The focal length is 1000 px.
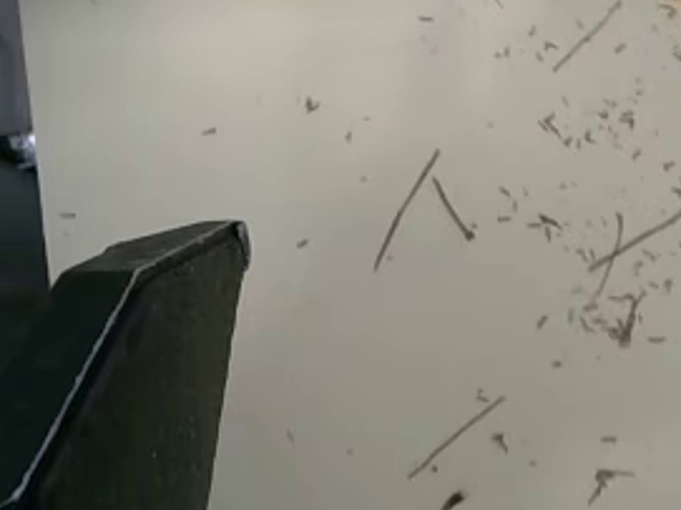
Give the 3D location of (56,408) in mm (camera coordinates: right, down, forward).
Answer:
(-18, 10, 67)

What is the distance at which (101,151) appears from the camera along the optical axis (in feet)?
0.892

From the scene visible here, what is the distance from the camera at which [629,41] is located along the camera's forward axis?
279 mm

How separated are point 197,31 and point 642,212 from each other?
5.33 inches

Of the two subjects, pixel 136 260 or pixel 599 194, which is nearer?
pixel 136 260

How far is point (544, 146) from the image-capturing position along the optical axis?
0.874ft

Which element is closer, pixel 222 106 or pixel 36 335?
pixel 36 335

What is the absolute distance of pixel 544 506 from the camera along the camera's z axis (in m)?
0.227

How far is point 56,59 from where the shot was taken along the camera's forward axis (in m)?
0.286

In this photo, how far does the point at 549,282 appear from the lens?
0.250m

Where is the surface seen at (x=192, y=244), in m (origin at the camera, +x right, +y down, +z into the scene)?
(-0.013, -0.001, 0.091)

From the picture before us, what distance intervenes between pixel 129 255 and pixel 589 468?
16.7 cm

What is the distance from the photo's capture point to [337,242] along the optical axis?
258 mm

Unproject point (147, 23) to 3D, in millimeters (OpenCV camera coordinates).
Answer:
(-55, -67, 289)

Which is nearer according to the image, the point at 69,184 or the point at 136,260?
the point at 136,260

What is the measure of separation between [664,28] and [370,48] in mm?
87

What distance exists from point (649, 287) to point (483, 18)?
94 mm

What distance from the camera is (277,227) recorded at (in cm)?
26.0

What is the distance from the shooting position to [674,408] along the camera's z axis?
0.768 ft

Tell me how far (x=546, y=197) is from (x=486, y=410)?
60 millimetres
